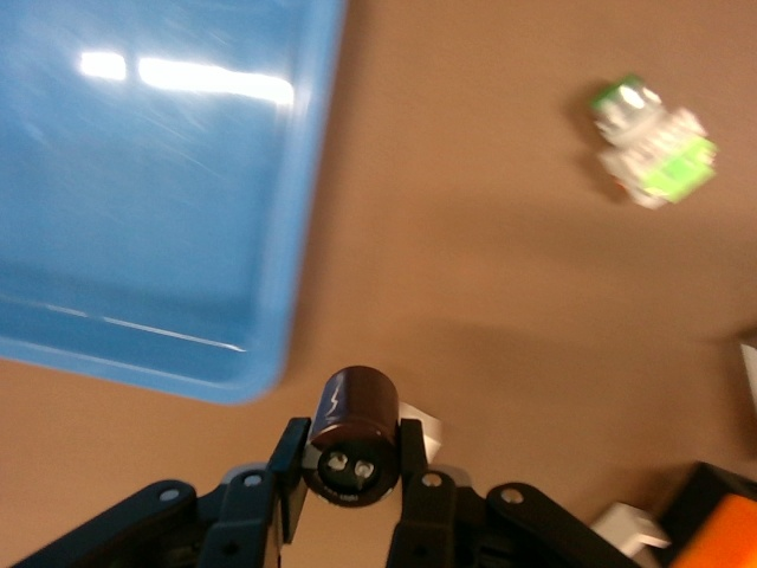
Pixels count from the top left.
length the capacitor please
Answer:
approximately 1.9 inches
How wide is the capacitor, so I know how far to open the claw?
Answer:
approximately 1.0 inches
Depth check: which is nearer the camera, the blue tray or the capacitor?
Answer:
the capacitor
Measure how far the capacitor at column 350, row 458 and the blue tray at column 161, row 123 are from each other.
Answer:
approximately 8.7 inches
